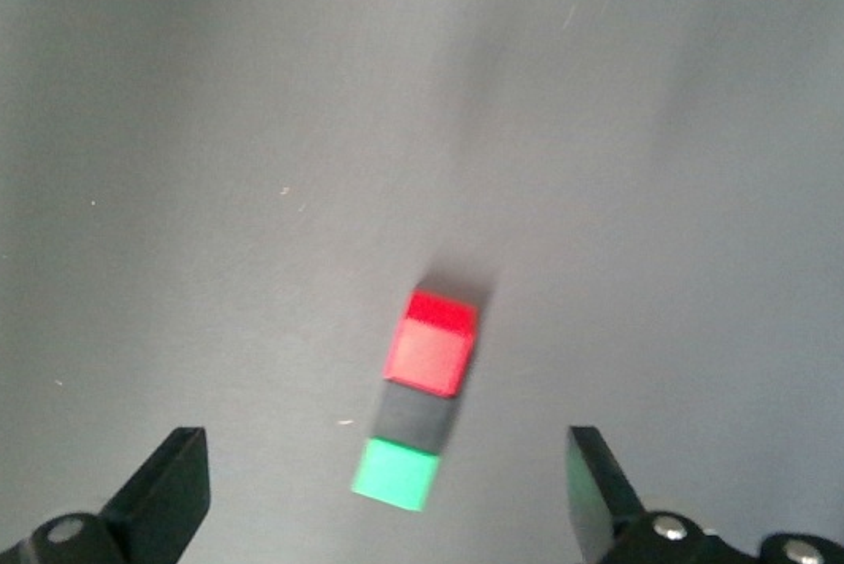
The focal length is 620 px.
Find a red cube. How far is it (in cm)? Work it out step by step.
Location: (433, 340)
Opposite edges: (418, 389), (448, 298)
Apparent size = sqrt((448 - 418)^2 + (389 - 298)^2) = 96 px
Actual size: about 4.9 cm
Depth = focal length * actual size / apparent size = 620 * 4.9 / 96 = 31.6 cm
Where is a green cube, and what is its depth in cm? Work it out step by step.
Location: (395, 475)
Opposite edges: (361, 463), (431, 485)
Apparent size = sqrt((431 - 361)^2 + (485 - 463)^2) = 73 px
Actual size: about 3.9 cm
Depth = focal length * actual size / apparent size = 620 * 3.9 / 73 = 33.1 cm
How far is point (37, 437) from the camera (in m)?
0.362
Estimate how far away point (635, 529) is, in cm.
10.5
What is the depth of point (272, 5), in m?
0.301
